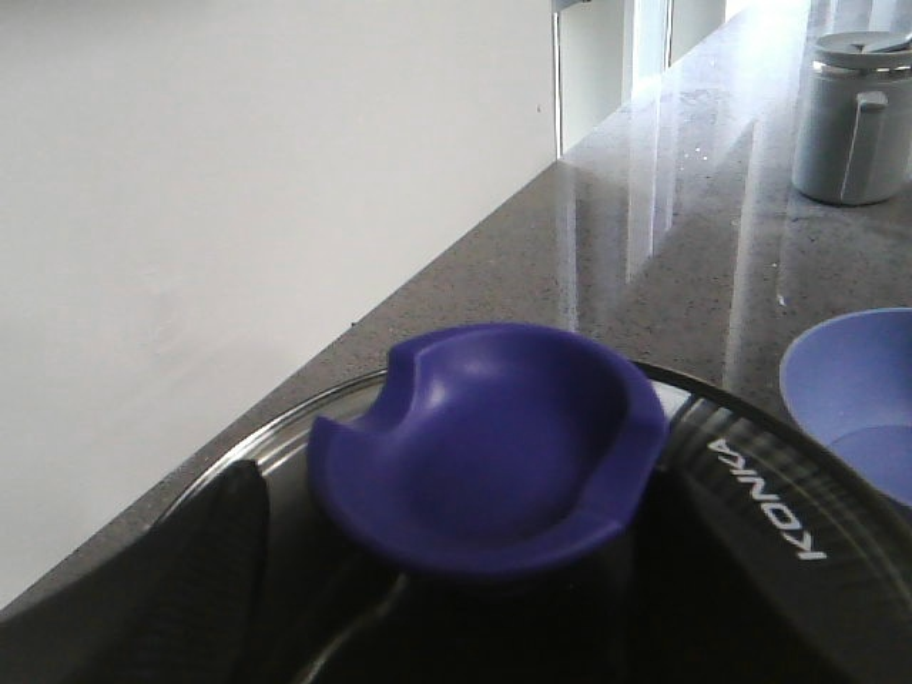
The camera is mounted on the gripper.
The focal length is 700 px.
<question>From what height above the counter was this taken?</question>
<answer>about 272 millimeters</answer>
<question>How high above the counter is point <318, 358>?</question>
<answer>about 0 millimeters</answer>
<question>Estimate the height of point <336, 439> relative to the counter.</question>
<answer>about 186 millimeters</answer>
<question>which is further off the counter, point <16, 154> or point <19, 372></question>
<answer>point <16, 154></answer>
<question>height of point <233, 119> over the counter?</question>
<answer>about 165 millimeters</answer>
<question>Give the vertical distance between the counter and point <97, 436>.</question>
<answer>about 45 millimeters</answer>
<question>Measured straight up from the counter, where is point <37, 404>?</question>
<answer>about 79 millimeters</answer>
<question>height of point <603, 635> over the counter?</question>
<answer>about 138 millimeters</answer>
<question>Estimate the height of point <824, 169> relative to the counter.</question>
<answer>about 31 millimeters</answer>
